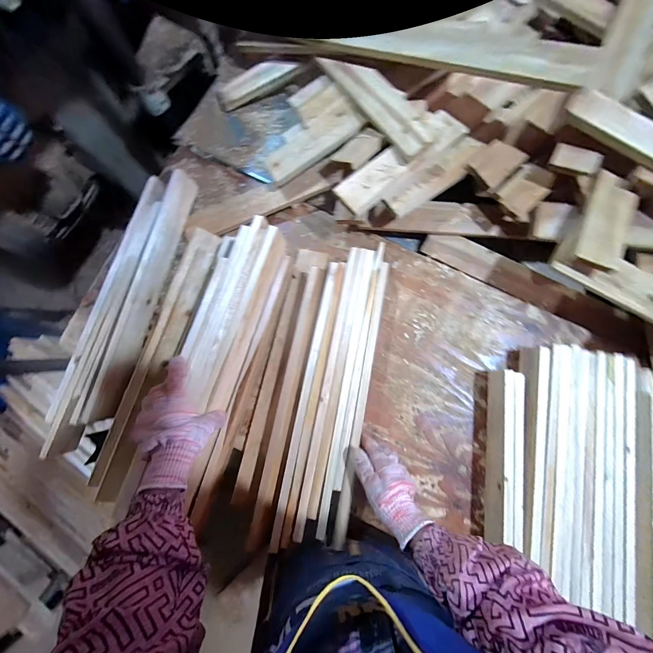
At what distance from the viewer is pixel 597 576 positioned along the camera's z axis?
0.447 m

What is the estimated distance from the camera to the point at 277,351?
0.569m

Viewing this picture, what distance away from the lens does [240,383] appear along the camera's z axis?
1.692 ft

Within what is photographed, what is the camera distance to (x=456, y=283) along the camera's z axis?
1.917ft

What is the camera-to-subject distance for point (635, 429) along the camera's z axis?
1.545ft

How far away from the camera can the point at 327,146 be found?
1.847ft

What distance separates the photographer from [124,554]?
0.305m

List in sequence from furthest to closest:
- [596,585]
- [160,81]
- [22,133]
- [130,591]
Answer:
1. [160,81]
2. [22,133]
3. [596,585]
4. [130,591]

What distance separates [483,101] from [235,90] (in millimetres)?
540

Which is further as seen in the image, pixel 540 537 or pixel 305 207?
pixel 305 207

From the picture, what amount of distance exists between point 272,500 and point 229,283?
368mm

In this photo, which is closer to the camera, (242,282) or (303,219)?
(242,282)

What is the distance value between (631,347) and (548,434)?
255 mm

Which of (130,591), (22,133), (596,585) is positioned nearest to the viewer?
(130,591)

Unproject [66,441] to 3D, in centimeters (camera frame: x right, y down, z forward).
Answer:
(-47.6, 21.0, 52.9)

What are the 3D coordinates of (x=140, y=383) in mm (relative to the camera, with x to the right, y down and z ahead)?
(-342, 105, 533)

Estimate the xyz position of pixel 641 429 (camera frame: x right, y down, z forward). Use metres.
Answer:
(0.514, 0.168, 0.472)

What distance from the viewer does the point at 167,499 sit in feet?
1.127

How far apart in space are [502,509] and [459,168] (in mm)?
587

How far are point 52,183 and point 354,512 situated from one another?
1.082 meters

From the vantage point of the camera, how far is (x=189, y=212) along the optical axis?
62.0 cm

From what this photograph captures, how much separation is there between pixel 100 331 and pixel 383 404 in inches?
21.48

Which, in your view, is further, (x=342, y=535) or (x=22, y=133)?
(x=22, y=133)
